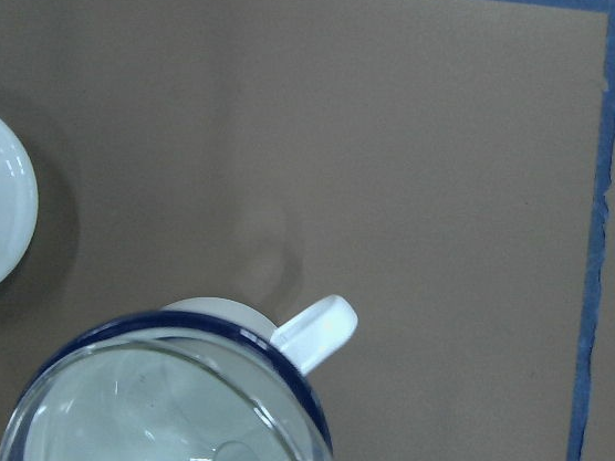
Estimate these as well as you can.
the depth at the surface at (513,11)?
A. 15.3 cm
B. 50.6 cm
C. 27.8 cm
C. 27.8 cm
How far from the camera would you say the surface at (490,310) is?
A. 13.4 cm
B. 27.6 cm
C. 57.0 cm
B. 27.6 cm
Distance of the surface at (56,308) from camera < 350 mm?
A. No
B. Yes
B. Yes
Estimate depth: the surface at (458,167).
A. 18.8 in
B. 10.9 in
B. 10.9 in
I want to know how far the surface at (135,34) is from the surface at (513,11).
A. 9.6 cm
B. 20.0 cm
B. 20.0 cm
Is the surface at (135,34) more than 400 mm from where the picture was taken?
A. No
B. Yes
A. No
